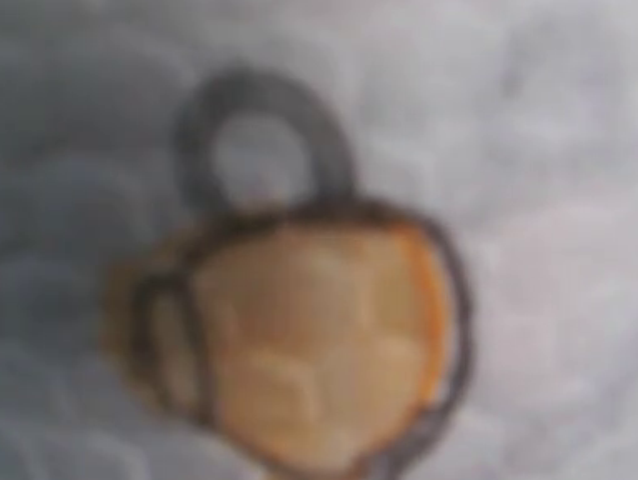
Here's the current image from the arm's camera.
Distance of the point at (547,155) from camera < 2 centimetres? No
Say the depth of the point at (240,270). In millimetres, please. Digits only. 52
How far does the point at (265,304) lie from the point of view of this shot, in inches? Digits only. 2.1
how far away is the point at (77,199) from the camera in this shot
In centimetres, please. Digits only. 5.2
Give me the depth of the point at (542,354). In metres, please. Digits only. 0.055
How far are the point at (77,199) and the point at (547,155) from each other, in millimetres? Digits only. 29
